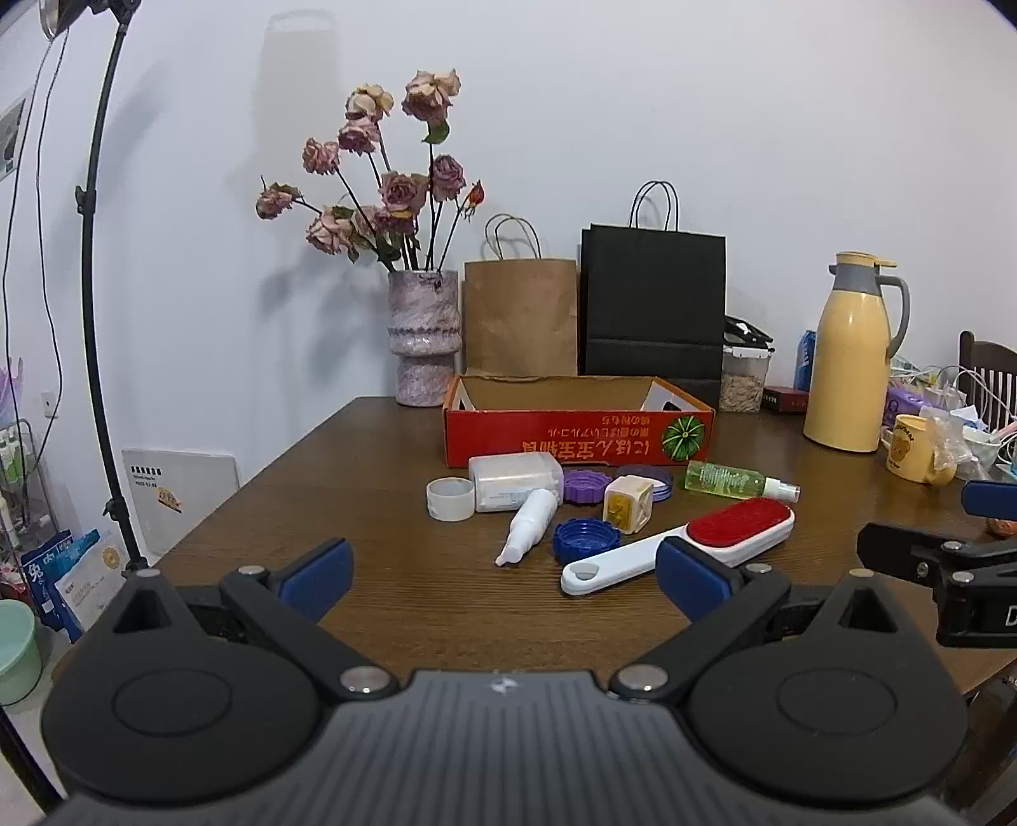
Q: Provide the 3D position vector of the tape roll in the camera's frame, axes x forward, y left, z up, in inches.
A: 16.4, 1.9, -2.7
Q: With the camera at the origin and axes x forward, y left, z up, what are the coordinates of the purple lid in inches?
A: 17.9, -3.1, -2.4
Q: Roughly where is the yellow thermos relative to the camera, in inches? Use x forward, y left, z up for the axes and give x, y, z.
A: 22.5, -20.4, 4.0
